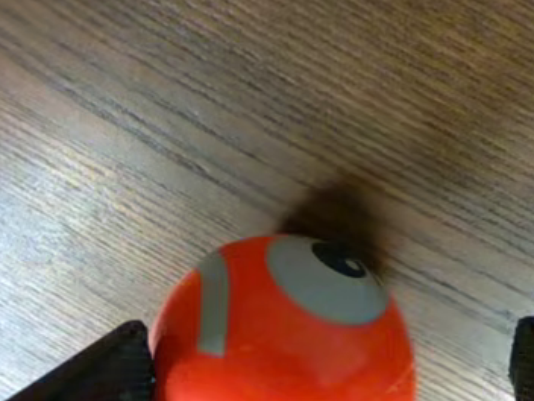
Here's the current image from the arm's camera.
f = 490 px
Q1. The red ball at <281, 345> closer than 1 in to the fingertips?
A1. Yes

